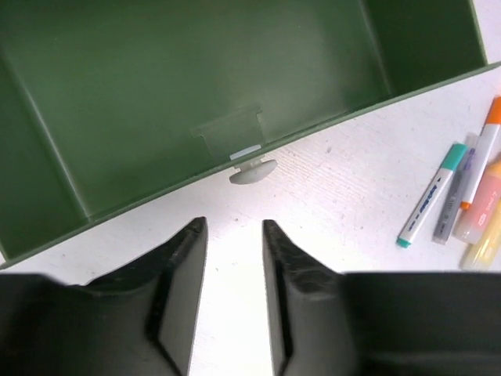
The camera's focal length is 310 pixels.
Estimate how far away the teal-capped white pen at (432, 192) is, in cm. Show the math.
True size ≈ 12.4 cm
Opposite edges: (401, 246), (462, 144)
Size in the image = √((462 - 401)² + (246 - 144)²) = 119 px
Distance = focal length × true size / size in the image = 310 × 12.4 / 119 = 32.3 cm
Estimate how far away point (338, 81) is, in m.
0.304
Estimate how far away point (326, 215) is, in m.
0.320
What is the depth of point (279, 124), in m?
0.306
